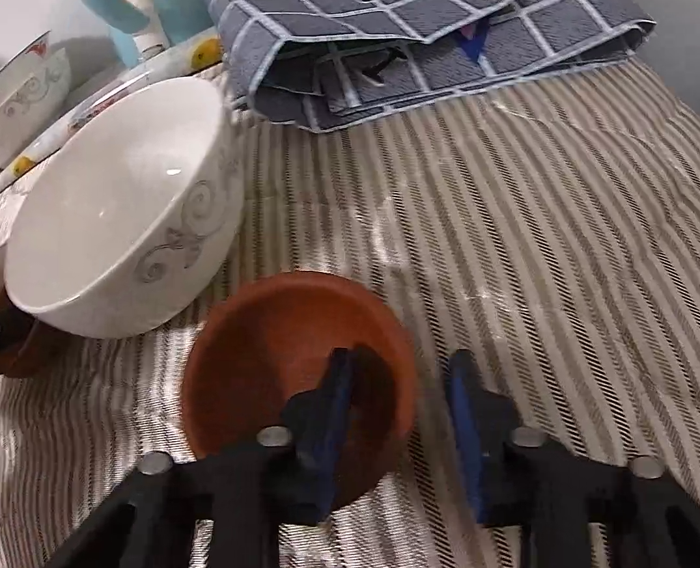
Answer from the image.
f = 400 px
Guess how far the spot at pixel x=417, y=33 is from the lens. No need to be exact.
18 cm.
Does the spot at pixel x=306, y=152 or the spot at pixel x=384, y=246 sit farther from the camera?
The spot at pixel x=306, y=152.
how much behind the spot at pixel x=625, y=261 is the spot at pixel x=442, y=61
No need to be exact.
7 cm.
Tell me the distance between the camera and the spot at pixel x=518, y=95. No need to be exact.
18 cm.
